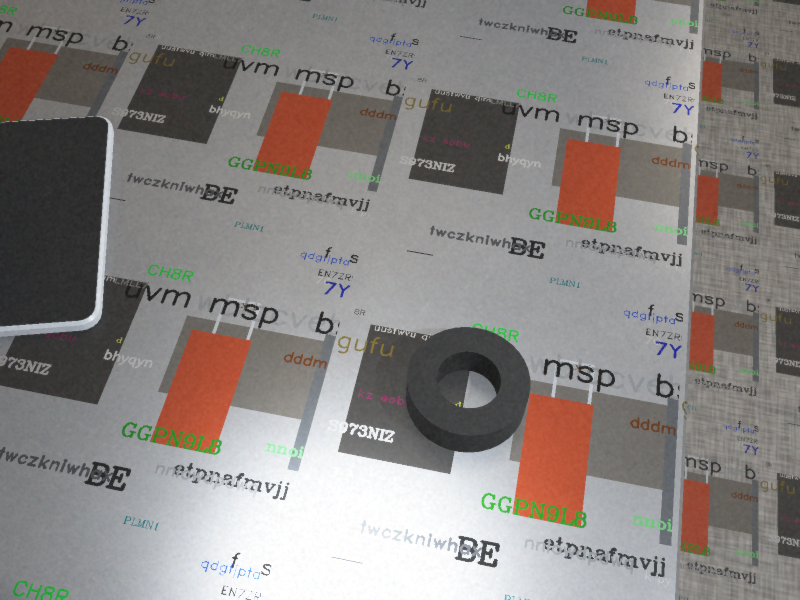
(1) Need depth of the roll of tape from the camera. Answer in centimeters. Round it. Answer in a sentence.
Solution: It's 48 cm away.
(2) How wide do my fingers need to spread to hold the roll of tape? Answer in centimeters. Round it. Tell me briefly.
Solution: Around 6 cm, I'd say.
